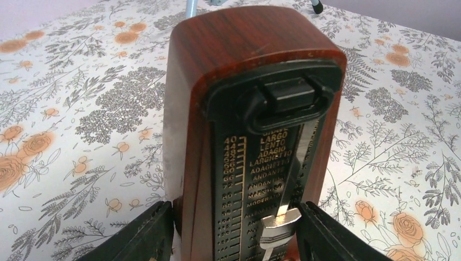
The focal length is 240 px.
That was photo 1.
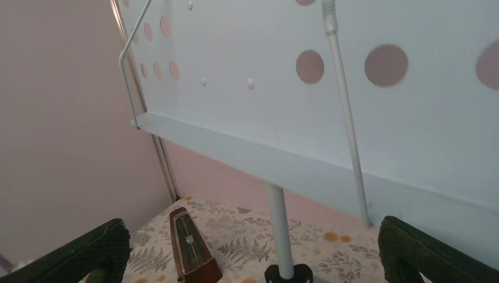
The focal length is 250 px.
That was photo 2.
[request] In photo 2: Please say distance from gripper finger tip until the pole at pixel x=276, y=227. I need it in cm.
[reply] roughly 20.4 centimeters
